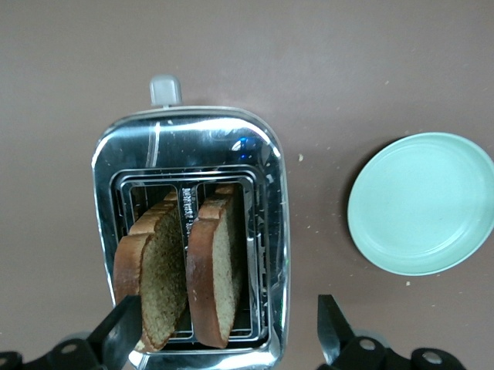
- In a sideways sweep starting at the far left edge of the camera view, does the gripper line up with the bread at (150, 266) before or after its current spot?
a. before
b. after
- a
- If this photo were cropped to just its left half, would most of the bread at (150, 266) survive the crop?
a. no
b. yes
- b
